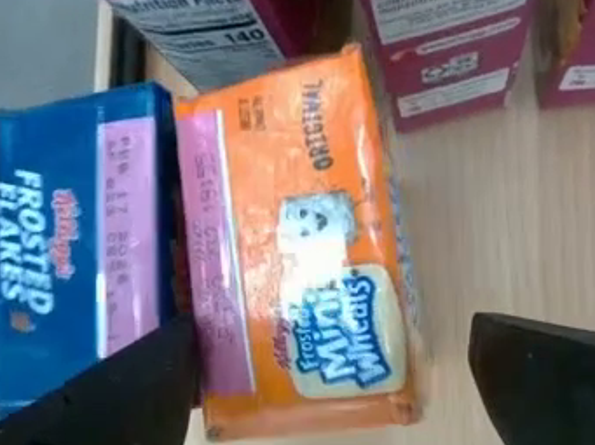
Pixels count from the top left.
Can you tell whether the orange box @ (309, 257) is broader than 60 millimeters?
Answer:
Nope.
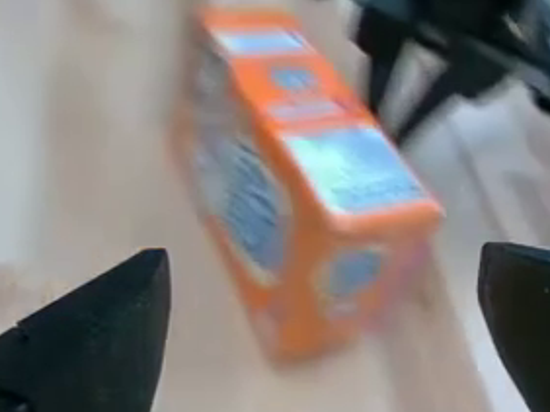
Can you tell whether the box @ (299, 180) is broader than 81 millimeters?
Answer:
Yep.
